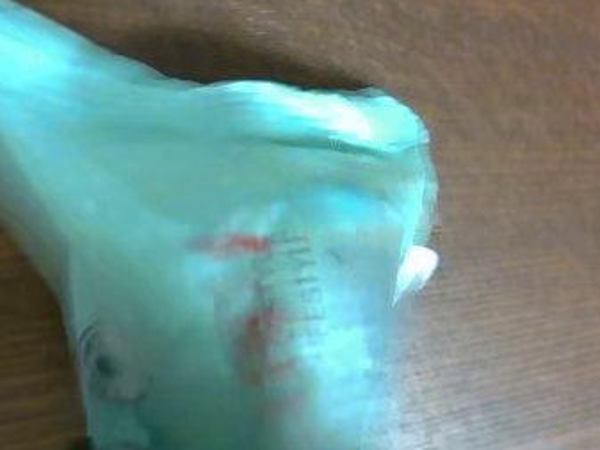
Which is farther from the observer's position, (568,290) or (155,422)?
(568,290)

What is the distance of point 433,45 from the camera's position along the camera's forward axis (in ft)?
0.40

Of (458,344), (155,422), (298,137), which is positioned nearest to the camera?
(155,422)

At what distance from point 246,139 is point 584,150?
0.309 feet

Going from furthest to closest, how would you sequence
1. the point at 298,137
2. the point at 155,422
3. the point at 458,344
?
the point at 458,344 → the point at 298,137 → the point at 155,422

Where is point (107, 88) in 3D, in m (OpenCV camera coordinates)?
(-0.029, -0.021, 0.085)

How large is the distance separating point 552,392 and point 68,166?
0.14 m

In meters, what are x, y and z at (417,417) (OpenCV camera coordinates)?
(0.027, 0.045, 0.137)

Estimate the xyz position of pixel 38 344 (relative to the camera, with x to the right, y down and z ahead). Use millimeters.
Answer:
(-42, 19, 86)

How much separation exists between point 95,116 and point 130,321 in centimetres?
3.1

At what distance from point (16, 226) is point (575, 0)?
12.9 centimetres

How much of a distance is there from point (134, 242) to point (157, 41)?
32mm

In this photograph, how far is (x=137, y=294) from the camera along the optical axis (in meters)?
0.08

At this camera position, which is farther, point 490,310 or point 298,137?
point 490,310

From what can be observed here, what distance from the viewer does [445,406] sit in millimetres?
141

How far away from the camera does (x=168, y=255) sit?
84 mm

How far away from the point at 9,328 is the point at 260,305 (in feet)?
0.13

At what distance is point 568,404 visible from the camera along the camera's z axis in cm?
16.8

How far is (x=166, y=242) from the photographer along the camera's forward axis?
0.08m

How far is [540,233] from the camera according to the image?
0.15 meters

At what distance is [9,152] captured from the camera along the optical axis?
78mm

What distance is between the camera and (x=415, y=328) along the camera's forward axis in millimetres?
132
